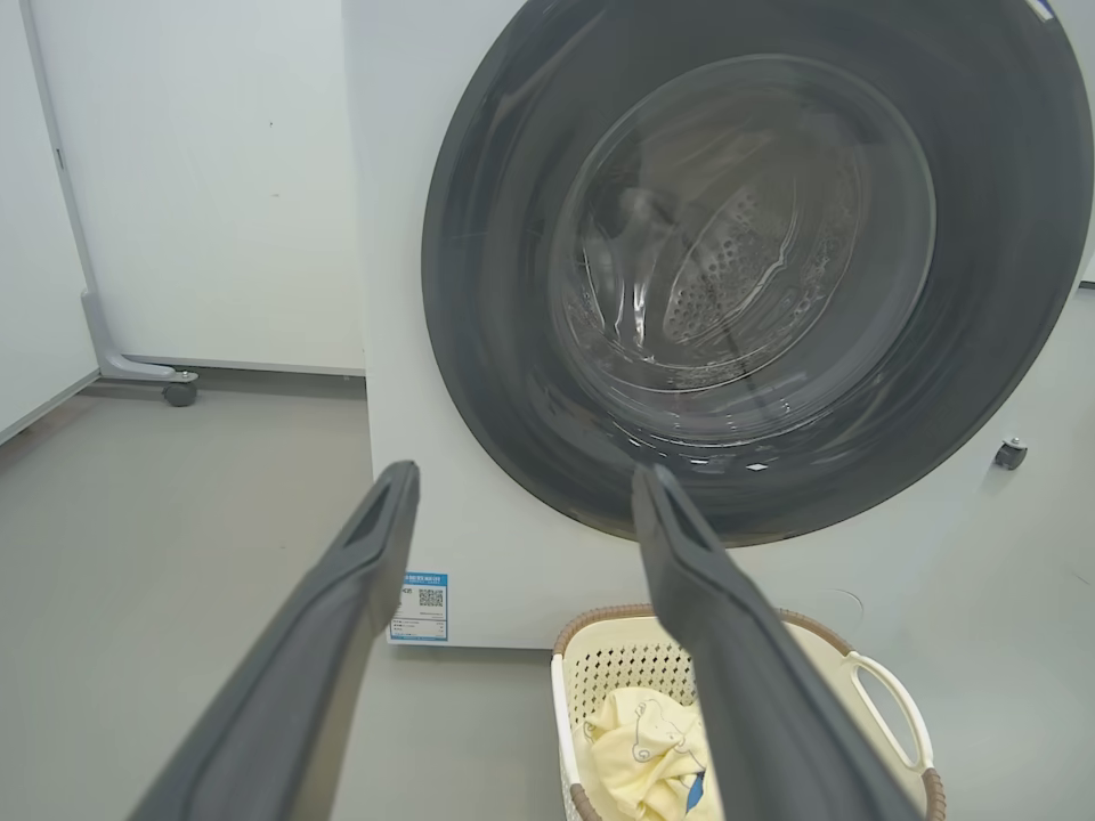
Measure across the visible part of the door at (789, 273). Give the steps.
Real size ≈ 46.2 cm
Endpoints: (422, 273), (1075, 273)
Apparent size = 1075 - 422 = 653 px
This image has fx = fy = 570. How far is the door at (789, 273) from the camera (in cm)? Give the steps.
Distance from the camera = focal length * real size / apparent size = 570 * 46.2 / 653 = 40.3 cm
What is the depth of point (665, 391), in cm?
51.7
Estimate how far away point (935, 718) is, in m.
0.60
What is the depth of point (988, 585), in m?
0.80
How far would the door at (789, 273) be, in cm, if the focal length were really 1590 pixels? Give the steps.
Distance from the camera = focal length * real size / apparent size = 1590 * 46.2 / 653 = 112.5 cm
